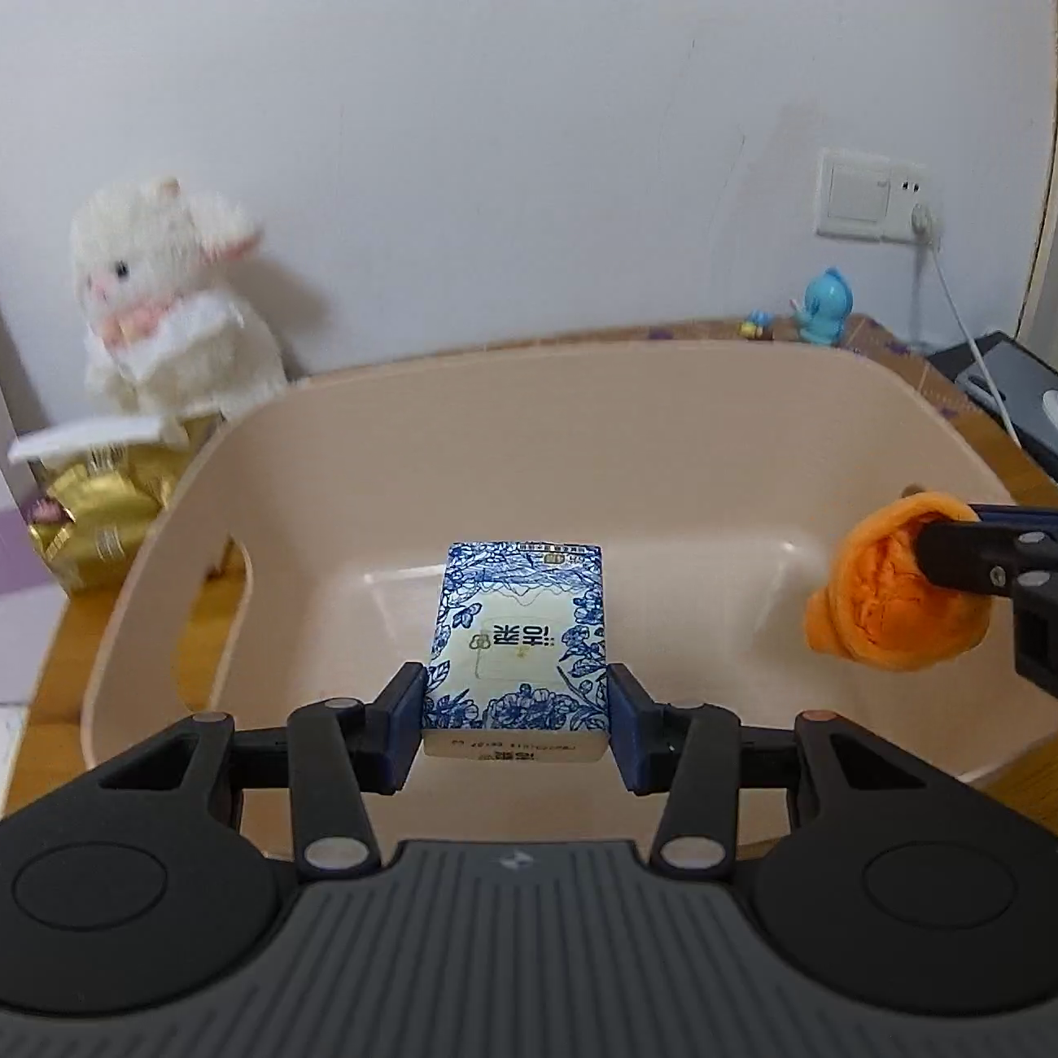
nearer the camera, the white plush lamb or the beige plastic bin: the beige plastic bin
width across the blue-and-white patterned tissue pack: 4.4 centimetres
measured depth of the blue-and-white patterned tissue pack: 15.0 centimetres
